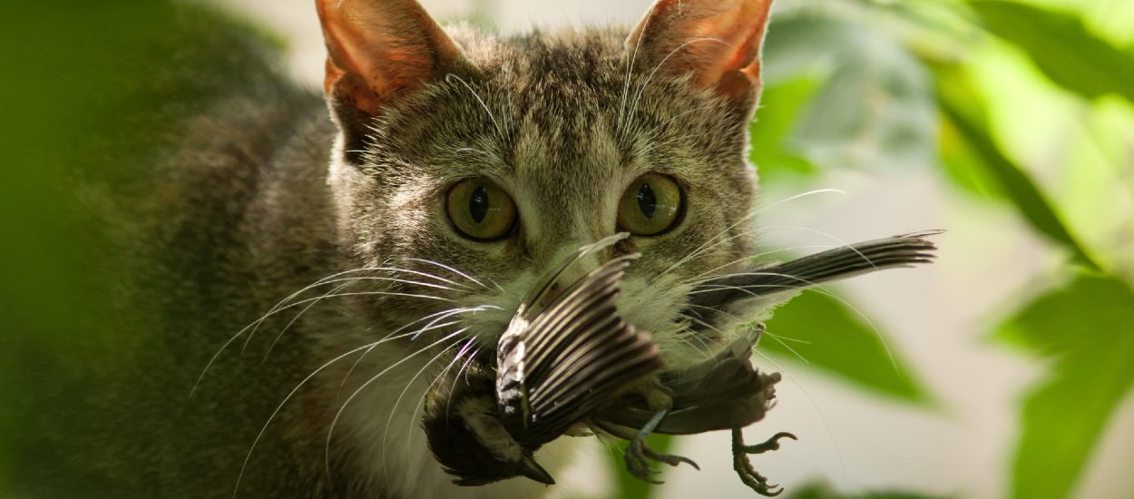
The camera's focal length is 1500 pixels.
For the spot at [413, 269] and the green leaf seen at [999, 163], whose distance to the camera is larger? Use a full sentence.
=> Of the spot at [413, 269] and the green leaf seen at [999, 163], the one with the larger depth is the green leaf seen at [999, 163].
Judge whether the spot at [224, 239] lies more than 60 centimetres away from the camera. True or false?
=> false
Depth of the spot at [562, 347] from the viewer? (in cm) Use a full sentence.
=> The estimated depth of the spot at [562, 347] from the camera is 26.8 centimetres.
